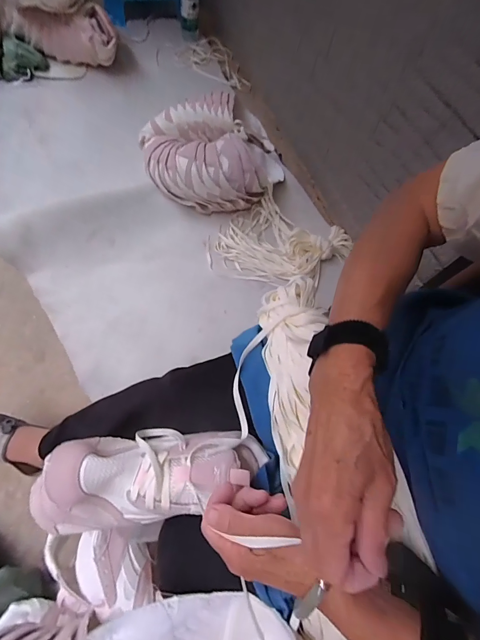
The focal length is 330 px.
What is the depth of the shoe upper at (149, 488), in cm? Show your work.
Opposite edges: (30, 494), (267, 461)
True span: about 27.0 cm
Span in the image = sqrt((267 - 30)^2 + (494 - 461)^2) = 239 px
Distance from the camera = focal length * true span / span in the image = 330 * 27.0 / 239 = 37.3 cm
